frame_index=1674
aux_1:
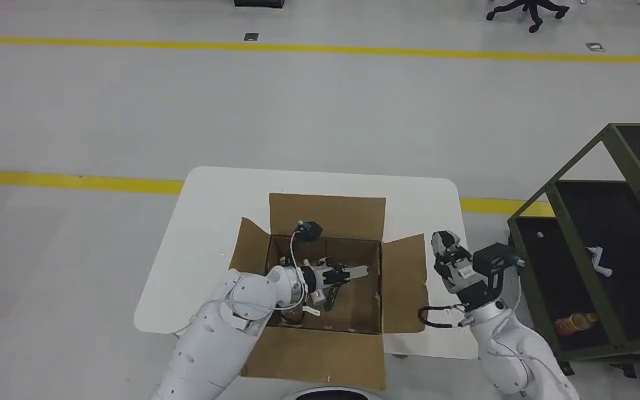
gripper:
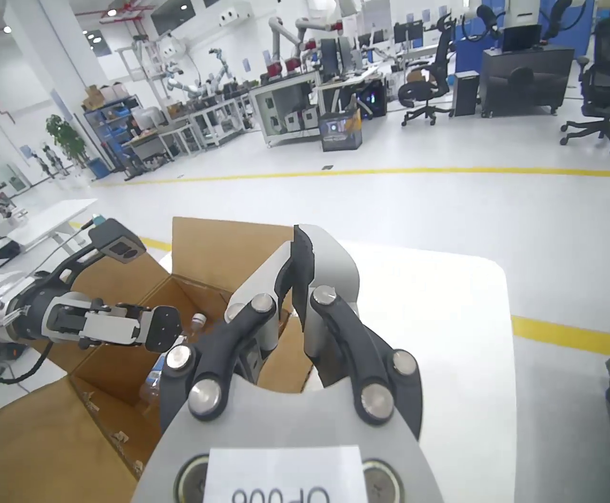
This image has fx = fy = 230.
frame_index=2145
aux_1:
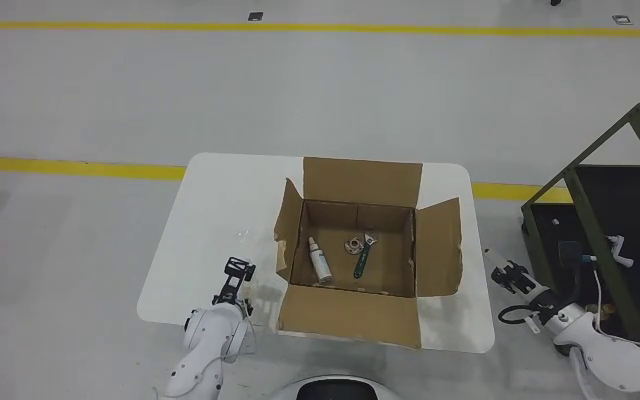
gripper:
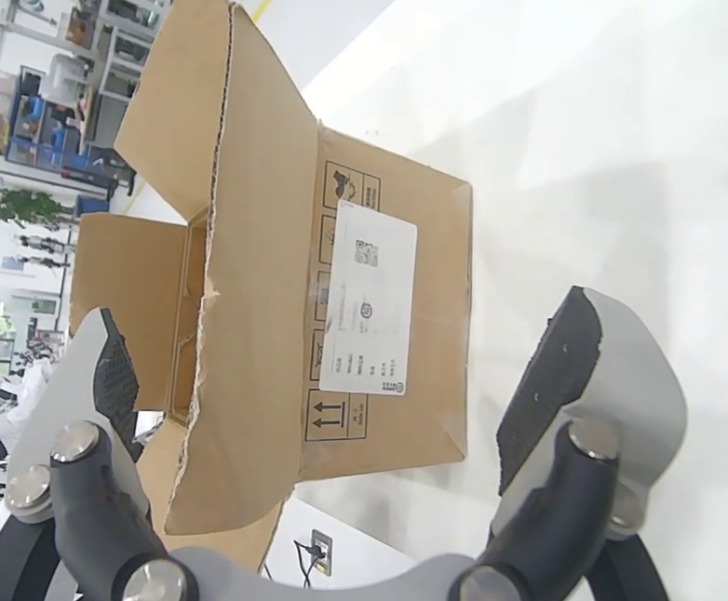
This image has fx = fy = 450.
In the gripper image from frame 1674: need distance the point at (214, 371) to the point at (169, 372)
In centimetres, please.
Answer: 1.6 cm
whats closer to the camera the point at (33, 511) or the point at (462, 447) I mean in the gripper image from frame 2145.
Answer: The point at (33, 511)
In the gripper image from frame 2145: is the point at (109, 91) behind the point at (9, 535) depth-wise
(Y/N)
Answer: Y
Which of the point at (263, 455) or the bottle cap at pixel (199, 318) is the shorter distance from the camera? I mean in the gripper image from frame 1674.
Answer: The point at (263, 455)
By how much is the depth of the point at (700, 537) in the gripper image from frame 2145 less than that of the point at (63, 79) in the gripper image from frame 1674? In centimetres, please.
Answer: 341.3 cm
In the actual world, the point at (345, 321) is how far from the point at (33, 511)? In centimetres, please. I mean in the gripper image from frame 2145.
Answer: 23.0 cm
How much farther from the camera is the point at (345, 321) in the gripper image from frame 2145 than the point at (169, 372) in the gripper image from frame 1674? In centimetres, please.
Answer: 23.2 cm
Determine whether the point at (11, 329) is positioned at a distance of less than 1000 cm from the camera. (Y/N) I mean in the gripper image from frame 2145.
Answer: Y
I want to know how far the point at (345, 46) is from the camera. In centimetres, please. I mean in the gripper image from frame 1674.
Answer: 279.5 cm
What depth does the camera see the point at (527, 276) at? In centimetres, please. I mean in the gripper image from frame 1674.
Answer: 103.4 cm
